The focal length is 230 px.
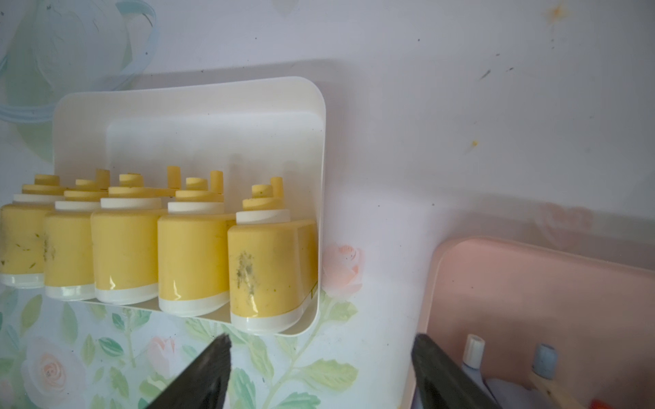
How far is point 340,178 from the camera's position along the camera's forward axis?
20.7 cm

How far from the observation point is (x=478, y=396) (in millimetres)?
63

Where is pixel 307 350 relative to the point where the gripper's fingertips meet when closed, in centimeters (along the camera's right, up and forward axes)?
(-1.5, -7.4, 12.6)

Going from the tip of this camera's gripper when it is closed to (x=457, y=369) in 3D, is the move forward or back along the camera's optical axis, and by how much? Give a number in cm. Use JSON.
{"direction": "back", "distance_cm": 2.2}

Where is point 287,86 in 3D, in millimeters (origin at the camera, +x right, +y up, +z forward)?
(-27, 93, 183)

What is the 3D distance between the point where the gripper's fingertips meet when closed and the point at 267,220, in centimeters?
7.5

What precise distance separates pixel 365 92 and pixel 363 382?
0.799 ft

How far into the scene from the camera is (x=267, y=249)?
13.5 cm

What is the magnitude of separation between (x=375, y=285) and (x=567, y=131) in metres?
0.18

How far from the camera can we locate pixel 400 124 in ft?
0.64

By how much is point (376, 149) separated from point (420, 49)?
8.3 cm

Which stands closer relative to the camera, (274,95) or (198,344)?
(274,95)

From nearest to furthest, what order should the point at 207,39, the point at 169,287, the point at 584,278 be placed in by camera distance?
the point at 169,287
the point at 584,278
the point at 207,39

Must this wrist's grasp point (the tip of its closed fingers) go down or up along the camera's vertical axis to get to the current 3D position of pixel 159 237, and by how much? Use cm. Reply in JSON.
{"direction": "up", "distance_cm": 3.5}

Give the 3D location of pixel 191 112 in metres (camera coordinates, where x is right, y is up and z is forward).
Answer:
(-0.133, 0.095, 0.234)

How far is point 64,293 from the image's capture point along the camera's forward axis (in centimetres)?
16.7

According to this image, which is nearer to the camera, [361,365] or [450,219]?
[450,219]

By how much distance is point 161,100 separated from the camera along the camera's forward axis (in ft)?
0.74

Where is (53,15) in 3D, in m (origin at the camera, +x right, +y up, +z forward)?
(-0.312, 0.215, 0.268)

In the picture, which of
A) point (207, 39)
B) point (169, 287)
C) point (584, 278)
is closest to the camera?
point (169, 287)

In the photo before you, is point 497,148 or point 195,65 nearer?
point 497,148

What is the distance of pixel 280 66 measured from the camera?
21.5cm

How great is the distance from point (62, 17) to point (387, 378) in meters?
0.50

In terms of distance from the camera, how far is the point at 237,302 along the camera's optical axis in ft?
0.45

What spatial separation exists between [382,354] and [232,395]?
164 millimetres

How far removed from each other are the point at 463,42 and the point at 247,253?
0.22m

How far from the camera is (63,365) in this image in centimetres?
29.1
